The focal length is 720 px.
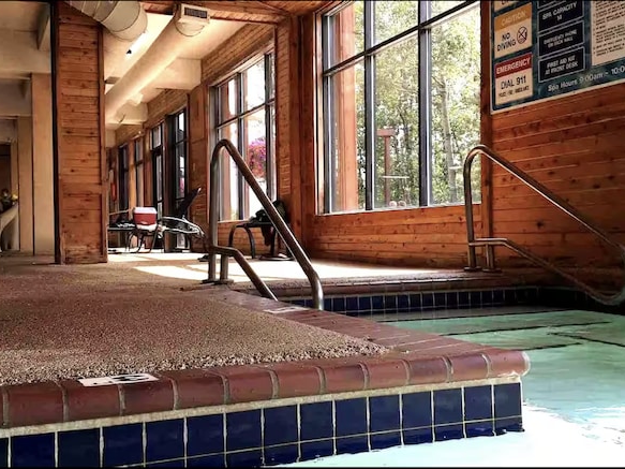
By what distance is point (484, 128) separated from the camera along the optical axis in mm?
6036

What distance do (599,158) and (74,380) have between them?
411cm

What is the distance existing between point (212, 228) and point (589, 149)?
2.61 meters

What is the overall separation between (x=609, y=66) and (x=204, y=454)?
4168 mm

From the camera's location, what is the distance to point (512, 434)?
1.94 meters

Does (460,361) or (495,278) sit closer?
(460,361)

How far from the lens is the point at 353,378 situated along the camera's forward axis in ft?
5.79

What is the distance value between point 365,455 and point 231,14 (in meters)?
7.89

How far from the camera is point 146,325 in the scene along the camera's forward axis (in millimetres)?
2593

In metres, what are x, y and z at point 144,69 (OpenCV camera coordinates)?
(-2.44, -2.39, 10.40)

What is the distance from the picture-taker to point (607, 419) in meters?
2.13

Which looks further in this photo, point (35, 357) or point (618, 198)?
point (618, 198)

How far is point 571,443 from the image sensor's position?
1889 millimetres

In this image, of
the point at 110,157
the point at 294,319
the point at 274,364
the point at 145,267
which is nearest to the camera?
the point at 274,364

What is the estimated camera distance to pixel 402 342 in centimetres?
214

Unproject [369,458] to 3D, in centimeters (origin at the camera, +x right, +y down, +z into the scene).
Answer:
(13, 53, 170)

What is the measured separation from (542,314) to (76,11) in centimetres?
586

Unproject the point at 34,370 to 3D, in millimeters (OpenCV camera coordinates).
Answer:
(-669, 328, 1728)

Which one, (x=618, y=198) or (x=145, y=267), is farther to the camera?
(x=145, y=267)

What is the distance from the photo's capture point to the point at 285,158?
31.6 ft

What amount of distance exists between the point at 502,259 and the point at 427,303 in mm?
1345

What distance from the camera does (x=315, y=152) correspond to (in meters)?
9.16

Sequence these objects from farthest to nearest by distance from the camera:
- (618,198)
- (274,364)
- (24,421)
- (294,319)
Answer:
(618,198), (294,319), (274,364), (24,421)
